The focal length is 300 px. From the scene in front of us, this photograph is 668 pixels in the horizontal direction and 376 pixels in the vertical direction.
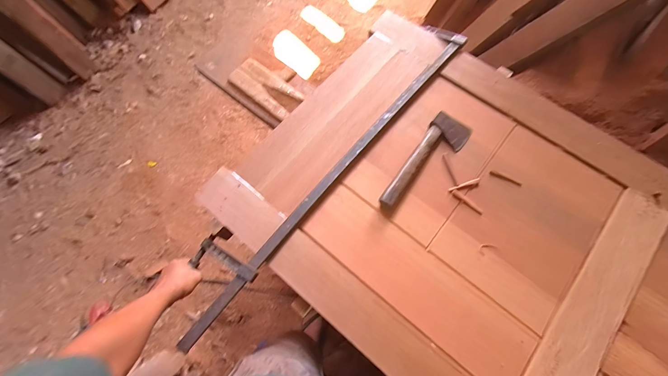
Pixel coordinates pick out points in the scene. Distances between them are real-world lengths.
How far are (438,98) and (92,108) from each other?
189.8 cm

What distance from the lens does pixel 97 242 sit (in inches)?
59.05

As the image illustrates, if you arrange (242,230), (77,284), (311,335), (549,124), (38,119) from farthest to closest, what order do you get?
1. (38,119)
2. (77,284)
3. (311,335)
4. (549,124)
5. (242,230)

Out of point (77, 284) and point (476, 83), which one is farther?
point (77, 284)

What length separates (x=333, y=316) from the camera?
0.63 metres

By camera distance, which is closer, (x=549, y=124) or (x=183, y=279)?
(x=183, y=279)

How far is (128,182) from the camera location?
1.56 metres

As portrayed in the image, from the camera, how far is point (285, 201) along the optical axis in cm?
74.5

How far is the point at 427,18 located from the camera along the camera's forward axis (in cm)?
148.2

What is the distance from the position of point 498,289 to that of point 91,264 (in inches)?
70.89

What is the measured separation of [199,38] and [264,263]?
1.70 m

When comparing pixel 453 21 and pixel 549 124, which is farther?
pixel 453 21

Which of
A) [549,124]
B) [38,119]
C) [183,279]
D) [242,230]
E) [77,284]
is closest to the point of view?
[183,279]

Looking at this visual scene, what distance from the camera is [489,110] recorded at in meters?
0.84

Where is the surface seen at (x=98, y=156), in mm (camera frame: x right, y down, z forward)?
(-1299, -176, 1644)

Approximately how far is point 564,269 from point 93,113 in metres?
2.25

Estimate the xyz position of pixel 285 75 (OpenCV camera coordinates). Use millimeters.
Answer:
(-156, -363, 957)

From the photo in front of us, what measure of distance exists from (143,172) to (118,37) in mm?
917

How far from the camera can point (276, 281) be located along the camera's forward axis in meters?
1.39

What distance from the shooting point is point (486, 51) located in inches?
48.56

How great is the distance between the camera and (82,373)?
30.0 centimetres

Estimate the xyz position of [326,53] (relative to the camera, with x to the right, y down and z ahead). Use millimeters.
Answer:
(-42, -798, 1768)

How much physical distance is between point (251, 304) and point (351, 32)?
1574 mm
